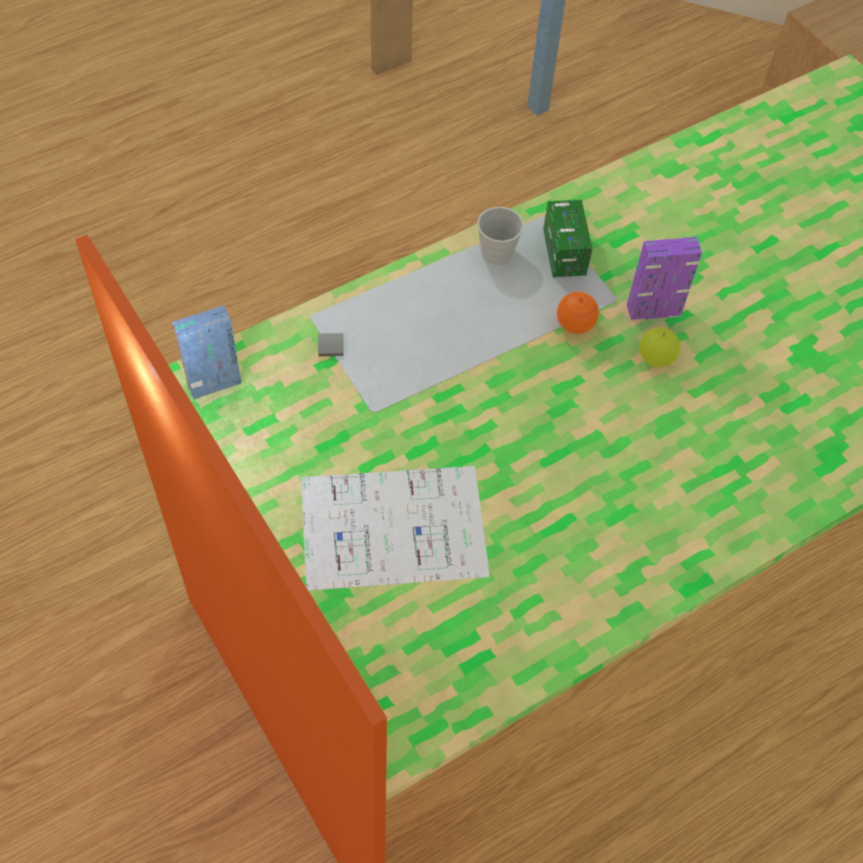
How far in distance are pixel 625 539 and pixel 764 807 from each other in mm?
1054

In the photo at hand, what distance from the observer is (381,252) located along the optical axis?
356.5 cm

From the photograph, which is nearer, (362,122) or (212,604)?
(212,604)

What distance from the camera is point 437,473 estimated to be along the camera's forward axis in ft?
6.882

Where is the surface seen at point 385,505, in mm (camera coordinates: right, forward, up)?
(-77, 2061, -124)

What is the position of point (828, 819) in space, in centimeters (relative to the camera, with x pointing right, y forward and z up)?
(88.6, 273.8, -86.5)

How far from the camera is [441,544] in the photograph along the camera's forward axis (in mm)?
2026

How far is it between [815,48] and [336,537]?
2.224 meters

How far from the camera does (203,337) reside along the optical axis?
2.029m

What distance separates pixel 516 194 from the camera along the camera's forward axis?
3.705 metres

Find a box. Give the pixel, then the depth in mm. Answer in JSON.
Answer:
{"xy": [567, 238], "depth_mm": 2282}

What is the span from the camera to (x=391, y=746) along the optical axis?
1.843 m

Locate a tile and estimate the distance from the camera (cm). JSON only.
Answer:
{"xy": [330, 344], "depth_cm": 222.1}

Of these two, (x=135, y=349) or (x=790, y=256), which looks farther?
(x=790, y=256)

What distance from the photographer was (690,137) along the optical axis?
2.548m

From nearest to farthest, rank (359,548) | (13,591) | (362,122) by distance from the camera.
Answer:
(359,548) < (13,591) < (362,122)

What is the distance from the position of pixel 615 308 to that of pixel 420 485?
20.96 inches

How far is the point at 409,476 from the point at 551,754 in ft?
3.319

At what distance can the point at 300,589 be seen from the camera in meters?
1.562
